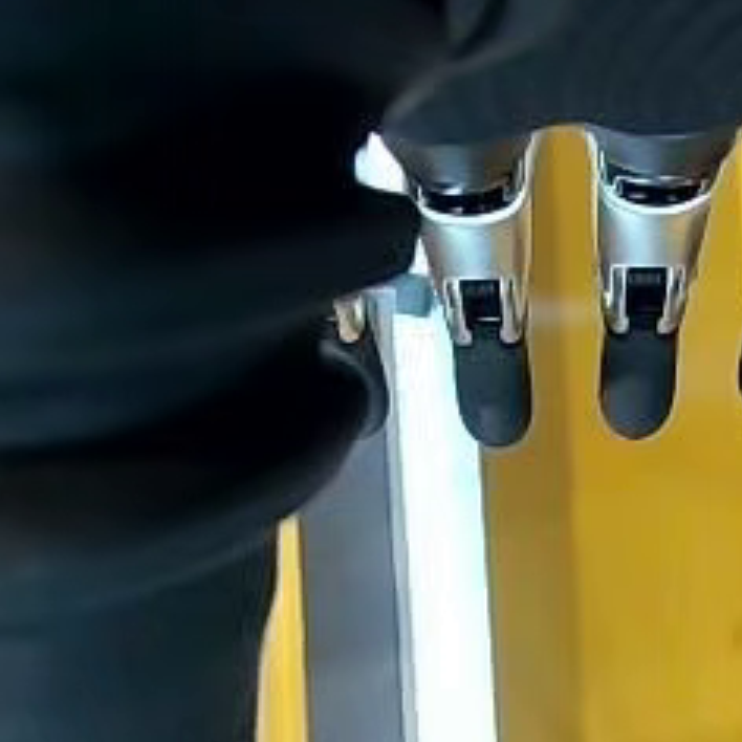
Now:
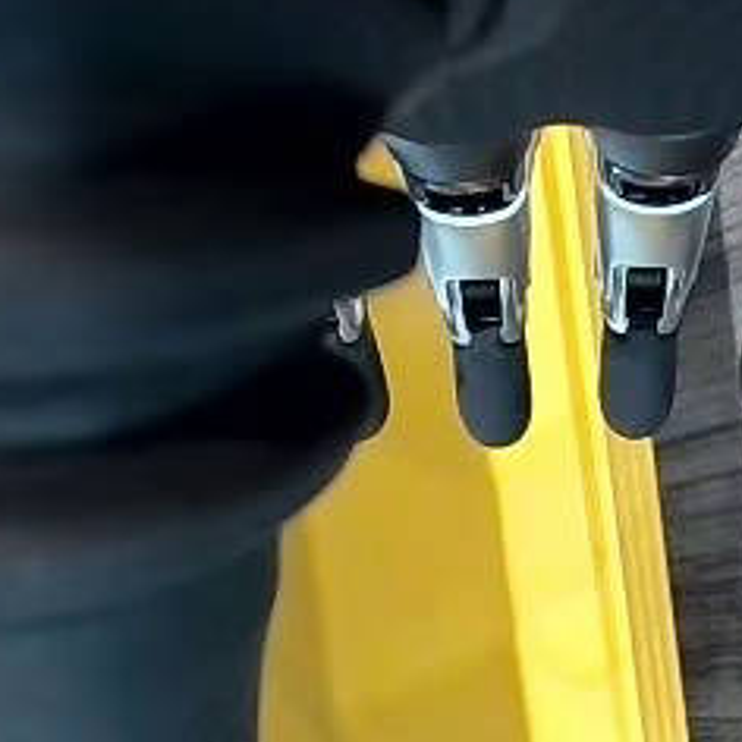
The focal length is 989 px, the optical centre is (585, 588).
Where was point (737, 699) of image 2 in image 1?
out of view
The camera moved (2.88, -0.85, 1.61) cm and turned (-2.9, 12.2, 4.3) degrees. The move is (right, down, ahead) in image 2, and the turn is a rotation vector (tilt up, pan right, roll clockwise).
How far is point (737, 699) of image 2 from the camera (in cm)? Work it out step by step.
Same point in image 1: out of view, so can't triangulate
Depth by eye: about 70.8 cm
